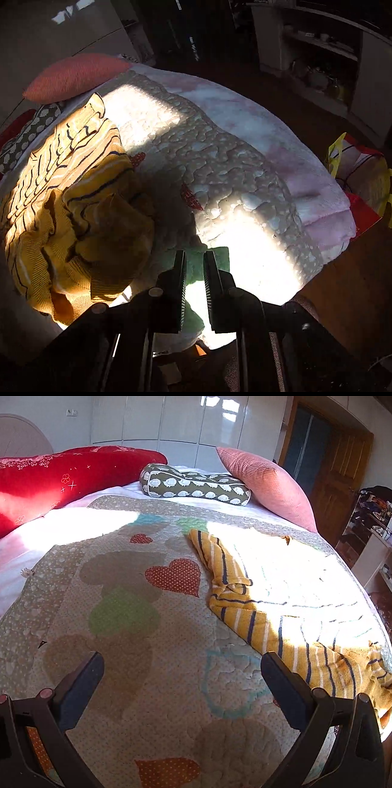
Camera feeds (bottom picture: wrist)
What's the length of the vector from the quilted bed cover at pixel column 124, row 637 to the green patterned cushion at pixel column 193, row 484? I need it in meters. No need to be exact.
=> 0.57 m
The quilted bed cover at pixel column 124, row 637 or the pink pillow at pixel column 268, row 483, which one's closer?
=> the quilted bed cover
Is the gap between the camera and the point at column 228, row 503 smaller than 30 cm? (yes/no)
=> no
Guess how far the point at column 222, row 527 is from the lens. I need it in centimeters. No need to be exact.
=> 46 cm
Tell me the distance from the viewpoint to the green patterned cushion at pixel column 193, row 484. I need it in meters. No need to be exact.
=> 0.57 m
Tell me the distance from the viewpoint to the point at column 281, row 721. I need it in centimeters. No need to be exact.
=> 16 cm
